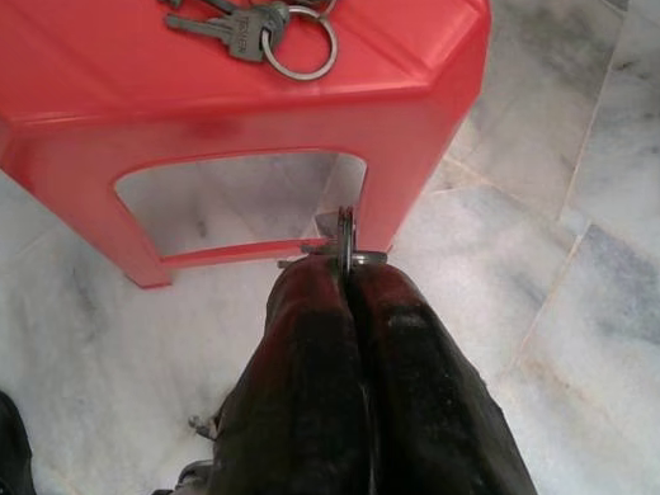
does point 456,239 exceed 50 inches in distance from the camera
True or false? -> false
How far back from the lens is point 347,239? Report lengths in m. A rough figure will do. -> It's about 0.12 metres away.
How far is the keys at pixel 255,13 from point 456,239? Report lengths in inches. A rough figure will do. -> Roughly 20 inches.
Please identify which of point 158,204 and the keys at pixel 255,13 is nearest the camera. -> Going with the keys at pixel 255,13.
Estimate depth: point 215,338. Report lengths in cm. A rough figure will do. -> 65 centimetres or so.
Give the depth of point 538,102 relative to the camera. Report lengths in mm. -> Close to 740 millimetres.
